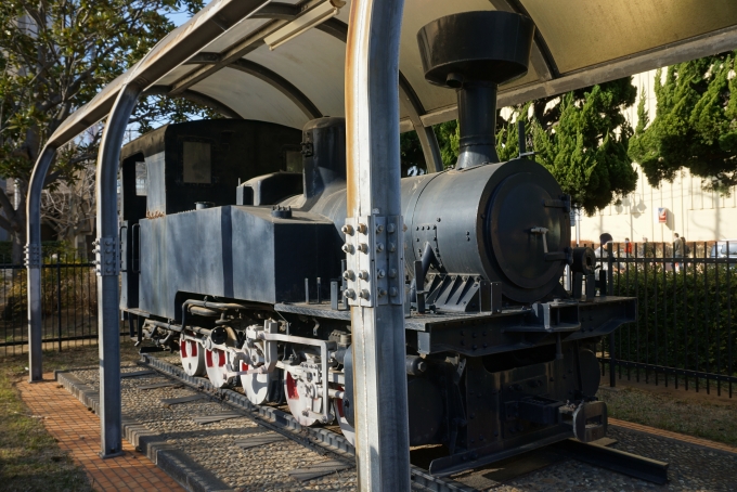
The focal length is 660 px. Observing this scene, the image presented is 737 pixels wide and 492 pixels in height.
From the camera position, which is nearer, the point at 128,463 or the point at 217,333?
the point at 128,463

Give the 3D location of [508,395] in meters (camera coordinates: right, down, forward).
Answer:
(1.03, 1.09, 4.82)

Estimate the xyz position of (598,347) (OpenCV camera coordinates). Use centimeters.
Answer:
(357, 157, 1017)

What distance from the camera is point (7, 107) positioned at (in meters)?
12.8

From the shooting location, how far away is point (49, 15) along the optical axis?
43.3 feet

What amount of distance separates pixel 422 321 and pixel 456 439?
3.39 ft

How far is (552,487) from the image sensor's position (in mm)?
4566

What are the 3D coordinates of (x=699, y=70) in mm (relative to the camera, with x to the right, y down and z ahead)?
(7074, -3740, 14039)

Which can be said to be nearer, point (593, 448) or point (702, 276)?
point (593, 448)

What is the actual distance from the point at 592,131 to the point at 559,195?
10.8m

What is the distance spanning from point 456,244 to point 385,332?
6.64ft

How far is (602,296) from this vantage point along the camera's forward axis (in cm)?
545

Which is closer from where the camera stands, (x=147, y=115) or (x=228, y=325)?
(x=228, y=325)

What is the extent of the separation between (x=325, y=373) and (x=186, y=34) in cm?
280

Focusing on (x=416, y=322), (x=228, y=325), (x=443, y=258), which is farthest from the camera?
(x=228, y=325)

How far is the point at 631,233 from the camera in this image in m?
32.2

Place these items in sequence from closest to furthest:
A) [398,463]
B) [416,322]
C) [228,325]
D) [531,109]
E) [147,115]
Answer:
[398,463]
[416,322]
[228,325]
[147,115]
[531,109]

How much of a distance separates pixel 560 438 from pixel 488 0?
14.3 feet

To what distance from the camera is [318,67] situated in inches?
345

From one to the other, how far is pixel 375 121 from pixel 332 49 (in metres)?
5.69

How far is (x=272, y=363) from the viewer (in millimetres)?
6293

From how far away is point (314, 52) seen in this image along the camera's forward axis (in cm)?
838

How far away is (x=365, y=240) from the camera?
292 centimetres
